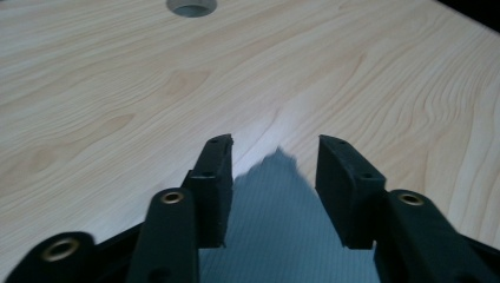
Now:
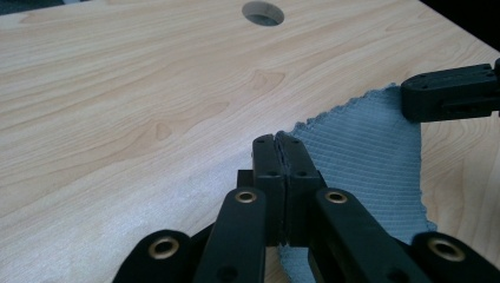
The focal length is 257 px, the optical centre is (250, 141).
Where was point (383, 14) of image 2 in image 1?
out of view
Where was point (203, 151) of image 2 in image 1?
[92, 180]
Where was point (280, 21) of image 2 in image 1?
[212, 10]
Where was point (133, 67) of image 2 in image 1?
[19, 83]
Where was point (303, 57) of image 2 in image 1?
[235, 49]
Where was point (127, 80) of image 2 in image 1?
[8, 99]
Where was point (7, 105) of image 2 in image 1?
out of view
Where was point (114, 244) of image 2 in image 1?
out of view
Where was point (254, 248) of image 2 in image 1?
on the gripper
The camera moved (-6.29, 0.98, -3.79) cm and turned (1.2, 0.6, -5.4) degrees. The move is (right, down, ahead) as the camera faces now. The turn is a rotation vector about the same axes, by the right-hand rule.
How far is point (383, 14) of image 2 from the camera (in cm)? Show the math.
Same point in image 1: out of view, so can't triangulate
Depth by eye ≈ 34.1 cm
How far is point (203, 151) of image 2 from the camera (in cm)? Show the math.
Same point in image 1: (92, 180)
Lens distortion: small
Without the rotation = (92, 180) rotated by (-1.2, -0.6, 5.4) degrees = (85, 170)
Shift in x = 85 - 203 = -118 px
Pixels from centre = 85 - 250 = -165 px
Depth = (focal length · move right - pixels from centre · move ahead) / shift = (257 · (-6.29) - (-165) · (-3.79)) / (-118) = (-1616.53 - 625.35) / (-118) = -2241.88 / (-118) = 19.0 cm
